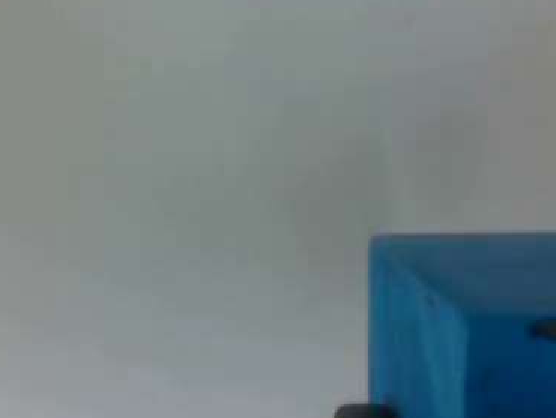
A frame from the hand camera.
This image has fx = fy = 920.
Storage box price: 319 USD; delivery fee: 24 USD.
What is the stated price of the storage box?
The stated price of the storage box is 319 USD.
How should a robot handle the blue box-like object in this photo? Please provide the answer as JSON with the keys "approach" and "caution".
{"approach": "Move slowly and align the gripper with an edge or side of the object before closing.", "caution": "Use moderate force, as its material and weight are not clear from the view."}
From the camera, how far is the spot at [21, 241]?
205 mm.
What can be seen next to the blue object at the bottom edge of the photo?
A small, dark, rounded shape is next to the blue object at the bottom edge of the photo.
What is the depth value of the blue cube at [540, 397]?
81 mm.
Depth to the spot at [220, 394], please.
It's about 210 mm away.
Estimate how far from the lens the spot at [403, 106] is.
Close to 207 mm.
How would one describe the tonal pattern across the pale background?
The pale background is mostly plain, with soft, blurry variations between lighter and darker grey.
